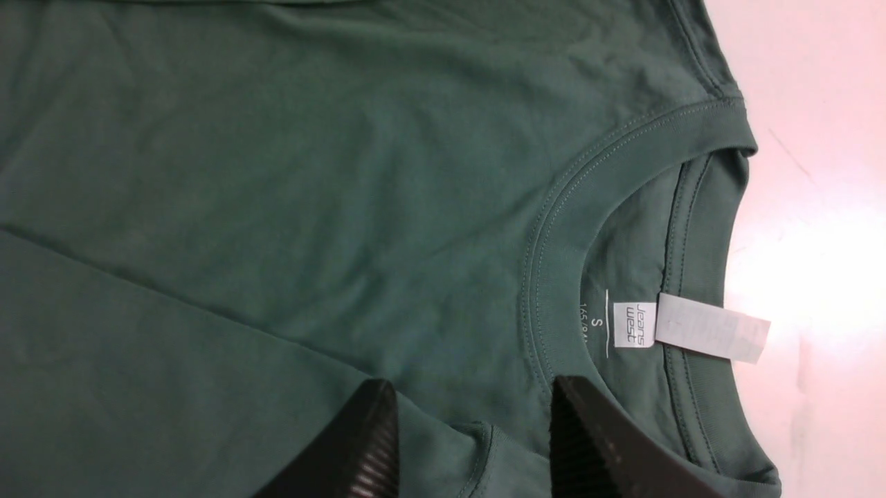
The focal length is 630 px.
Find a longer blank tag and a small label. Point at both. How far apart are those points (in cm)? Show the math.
Longer blank tag: at (696, 326), depth ≈ 27.9 cm
Small label: at (632, 313), depth ≈ 28.1 cm
Gap across the image ≈ 2.8 cm
Depth gap = 28.1 - 27.9 = 0.2 cm
Distance = √(gap across the image² + depth gap²) = √(2.8² + 0.2²) = 2.8 cm
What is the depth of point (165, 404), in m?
0.263
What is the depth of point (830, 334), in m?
0.294
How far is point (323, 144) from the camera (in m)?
0.281
